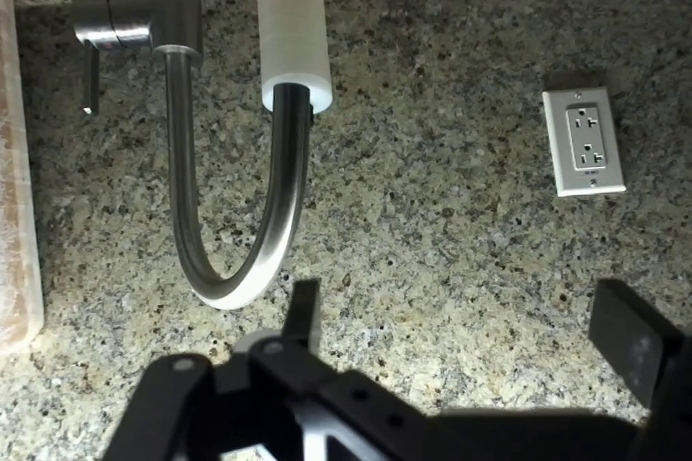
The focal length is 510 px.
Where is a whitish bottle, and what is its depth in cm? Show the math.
Position in the image: (293, 41)
Endpoints: (261, 58), (328, 54)
Apparent size = sqrt((328 - 261)**2 + (58 - 54)**2) = 67 px
Real size ~ 5.9 cm
Distance = focal length * real size / apparent size = 510 * 5.9 / 67 = 44.9 cm
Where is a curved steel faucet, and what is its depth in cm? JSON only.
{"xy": [182, 172], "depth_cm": 46.3}
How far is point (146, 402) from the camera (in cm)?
9.5
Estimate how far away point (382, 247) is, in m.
0.511
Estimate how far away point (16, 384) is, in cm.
49.0
